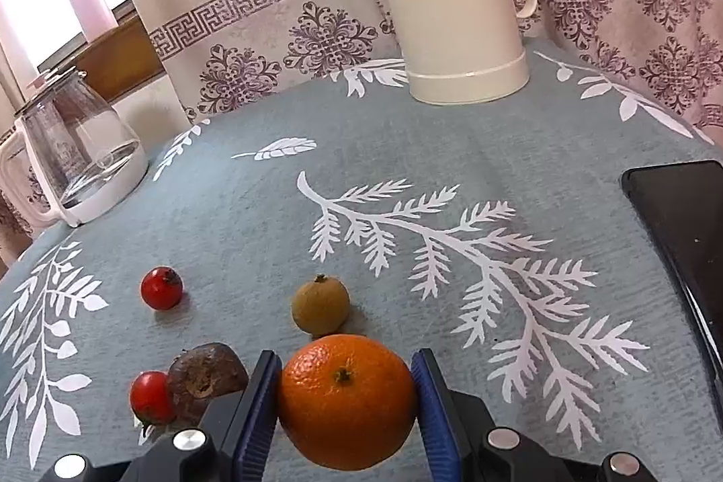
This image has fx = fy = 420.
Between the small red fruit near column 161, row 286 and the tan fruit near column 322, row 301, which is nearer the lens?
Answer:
That would be the tan fruit.
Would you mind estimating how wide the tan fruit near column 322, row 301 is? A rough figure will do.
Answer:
Around 29 millimeters across.
